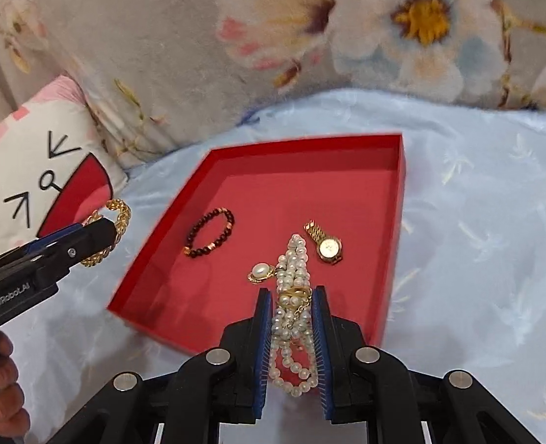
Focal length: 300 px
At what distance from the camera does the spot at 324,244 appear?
Approximately 10.4 inches.
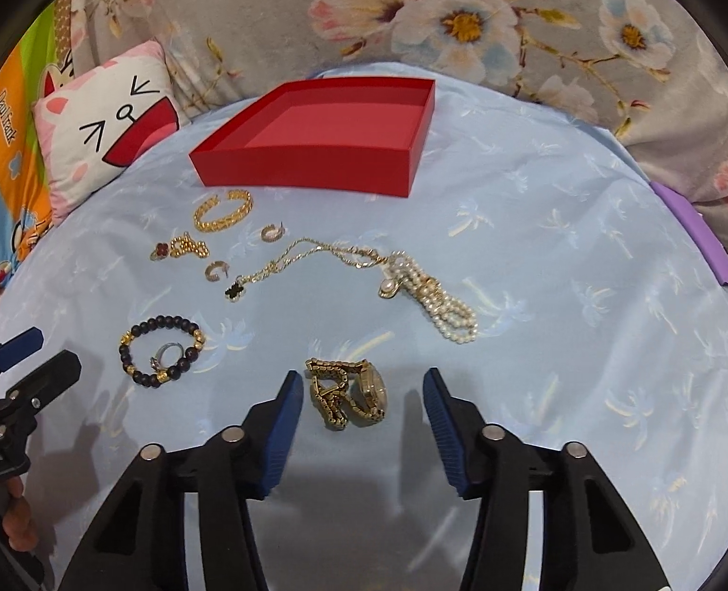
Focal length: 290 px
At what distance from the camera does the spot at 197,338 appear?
Approximately 6.1 inches.
